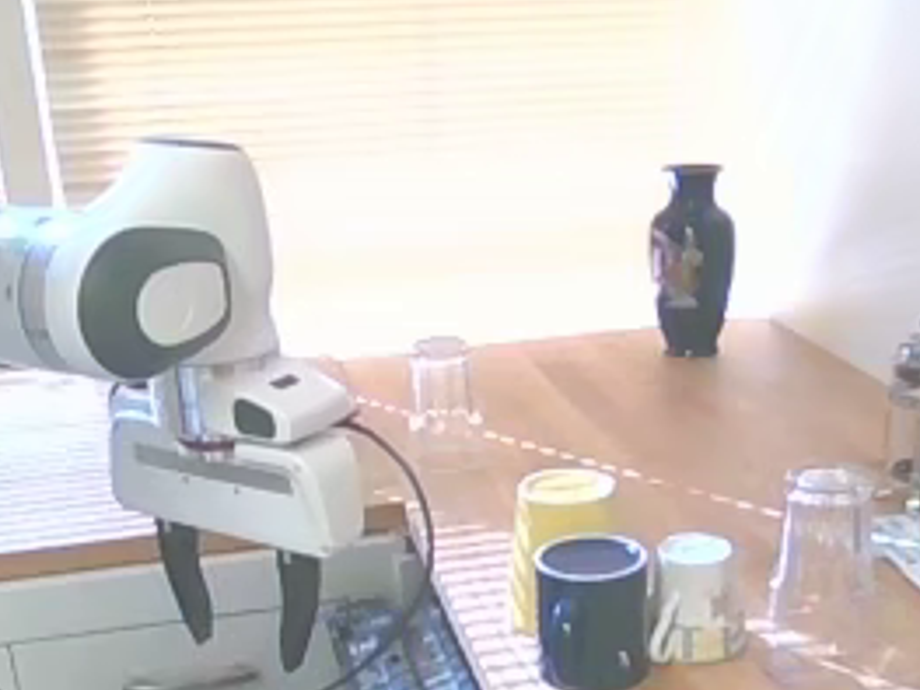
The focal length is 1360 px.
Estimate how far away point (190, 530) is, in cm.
95.8
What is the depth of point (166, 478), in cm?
93.0
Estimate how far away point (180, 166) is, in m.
0.799
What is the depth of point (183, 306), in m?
0.778
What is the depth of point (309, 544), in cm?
87.4
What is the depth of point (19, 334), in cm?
77.9
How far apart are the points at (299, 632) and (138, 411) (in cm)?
18.6
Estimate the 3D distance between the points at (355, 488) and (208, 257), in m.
0.176
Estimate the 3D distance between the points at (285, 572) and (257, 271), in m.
0.197
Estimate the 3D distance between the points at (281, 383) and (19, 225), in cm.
18.0
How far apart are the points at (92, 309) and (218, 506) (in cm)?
19.8
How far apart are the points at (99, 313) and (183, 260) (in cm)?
5.9
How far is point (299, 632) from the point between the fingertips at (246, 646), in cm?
5.7
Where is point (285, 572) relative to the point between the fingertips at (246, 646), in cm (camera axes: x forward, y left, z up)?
-6.4, -3.6, 5.3
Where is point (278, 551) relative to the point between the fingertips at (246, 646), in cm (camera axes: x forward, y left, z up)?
-6.8, -3.1, 6.7
